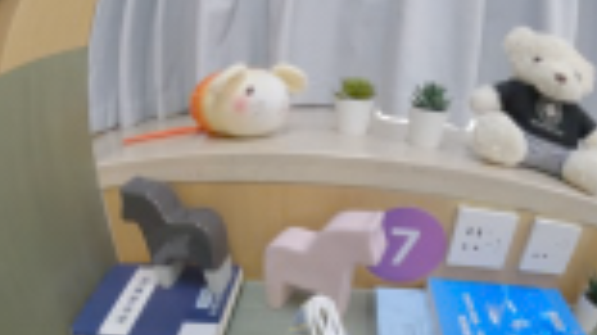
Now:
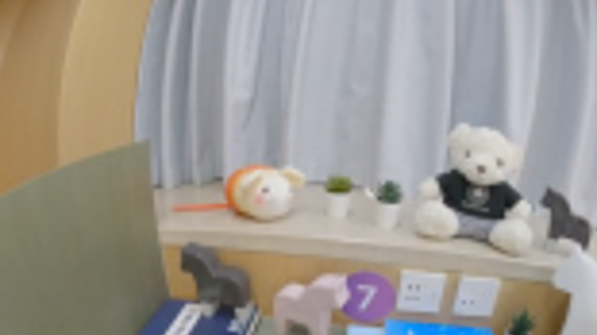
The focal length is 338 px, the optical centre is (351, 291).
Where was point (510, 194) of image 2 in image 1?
[584, 118]
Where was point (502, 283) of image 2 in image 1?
[582, 230]
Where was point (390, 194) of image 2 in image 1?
[436, 99]
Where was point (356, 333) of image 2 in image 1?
[388, 300]
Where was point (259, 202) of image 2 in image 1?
[241, 108]
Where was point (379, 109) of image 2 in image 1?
[395, 17]
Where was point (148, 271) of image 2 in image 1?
[83, 228]
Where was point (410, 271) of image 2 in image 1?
[471, 208]
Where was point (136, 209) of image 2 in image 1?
[64, 140]
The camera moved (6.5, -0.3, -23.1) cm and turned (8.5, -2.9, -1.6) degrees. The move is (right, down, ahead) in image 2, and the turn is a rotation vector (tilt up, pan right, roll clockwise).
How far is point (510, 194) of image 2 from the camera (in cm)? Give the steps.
Match in image 1: (584, 118)
Lens distortion: too large to triangulate
Estimated depth ≈ 62.7 cm
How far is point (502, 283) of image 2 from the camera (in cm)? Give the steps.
Match in image 1: (582, 230)
Lens distortion: too large to triangulate
Estimated depth ≈ 64.0 cm
